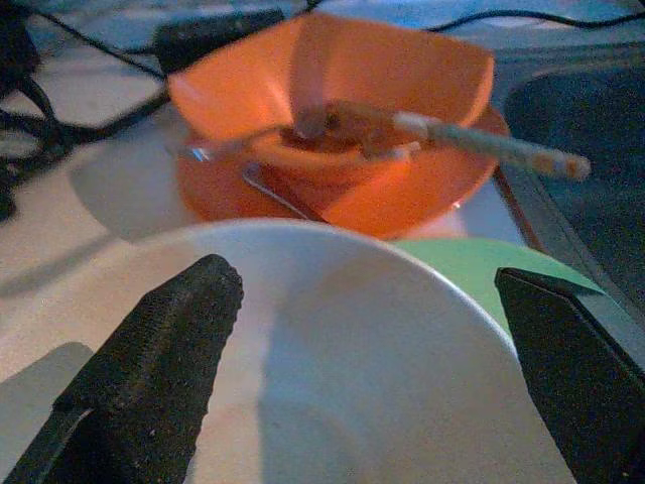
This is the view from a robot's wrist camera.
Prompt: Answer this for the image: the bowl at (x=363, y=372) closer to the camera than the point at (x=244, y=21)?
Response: Yes

